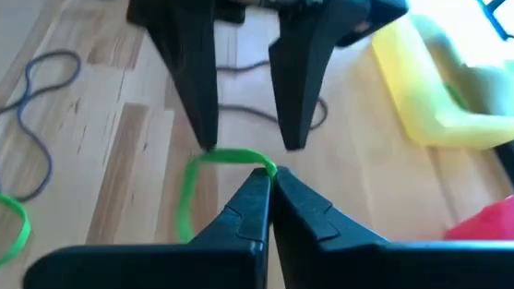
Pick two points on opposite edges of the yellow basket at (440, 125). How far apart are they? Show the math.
Real span ~ 17.3 cm
Edges: (373, 46), (492, 147)
Apparent span = sqrt((492 - 373)**2 + (147 - 46)**2) = 156 px
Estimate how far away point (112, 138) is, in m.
0.243
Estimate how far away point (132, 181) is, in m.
0.228
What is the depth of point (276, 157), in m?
0.270
